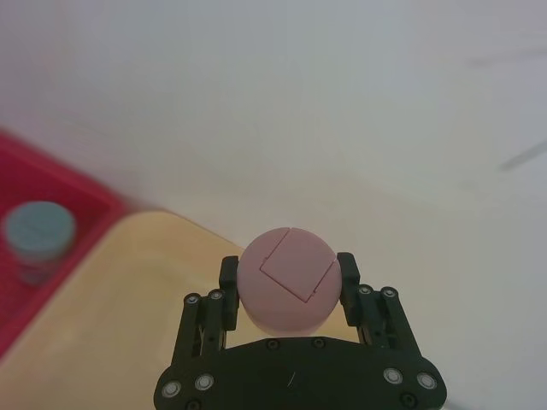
Can you tell how far the point at (465, 228) is from the camera? Give it in cm.
25.9
camera to the point at (444, 211) distance pls
Give it in cm.
25.5
closer one? the point at (296, 112) / the point at (409, 391)
point at (409, 391)
How long would a straight line from the point at (102, 55) to the point at (409, 391) be? Give it in cm.
29.4
Which lies at the greater depth: the point at (385, 167) or the point at (359, 393)?
point at (385, 167)
For this image, is the point at (102, 55) less than 50 cm away from the camera?
yep
Distance of the point at (444, 211) relative to the point at (465, 228)? Give it in cm.
2.4
